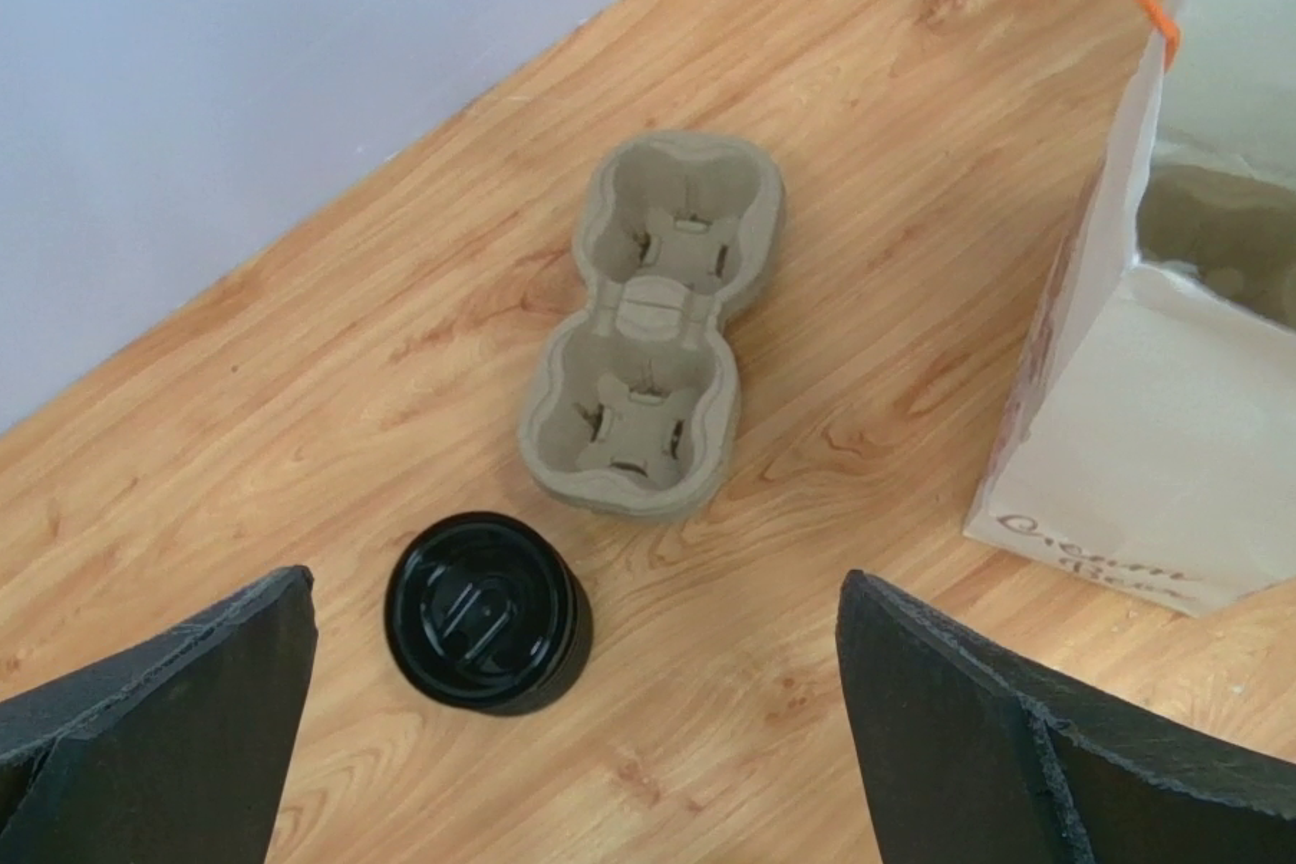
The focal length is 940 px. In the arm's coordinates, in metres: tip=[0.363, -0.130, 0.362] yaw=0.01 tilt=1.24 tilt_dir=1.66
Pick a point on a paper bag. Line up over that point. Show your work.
Paper bag: pixel (1232, 447)
Spot straight below the gripper: (736, 755)
Gap right in the image: about 0.161 m
Gap up in the image: about 0.069 m
Image right, in the arm's axes = (cos(yaw), sin(yaw)) = (cos(0.01), sin(0.01)) = (1.000, 0.010)
Image up, in the arm's axes = (-sin(yaw), cos(yaw)) = (-0.010, 1.000)
Move = gap right * image right + gap up * image up = 0.161 * (1.000, 0.010) + 0.069 * (-0.010, 1.000) = (0.160, 0.071) m
New position = tip + move = (0.363, -0.130) + (0.160, 0.071) = (0.523, -0.059) m
Distance to move = sqrt(0.160^2 + 0.071^2) = 0.175 m
Lined up before the move (within 0.02 m)? 0.175 >= 0.02, so no
